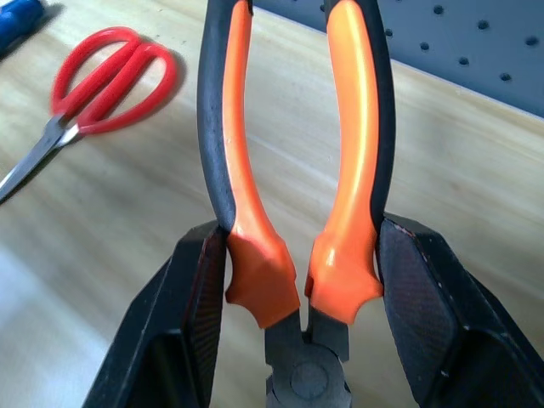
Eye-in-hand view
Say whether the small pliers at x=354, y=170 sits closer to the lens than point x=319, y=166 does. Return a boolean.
True
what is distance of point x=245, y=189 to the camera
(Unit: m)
0.087 m
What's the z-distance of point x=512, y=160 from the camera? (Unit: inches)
7.4 in
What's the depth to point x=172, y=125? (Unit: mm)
218 mm
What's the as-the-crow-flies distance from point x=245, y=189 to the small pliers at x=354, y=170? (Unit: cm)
2.9 cm
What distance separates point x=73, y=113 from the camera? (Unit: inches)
9.0 in
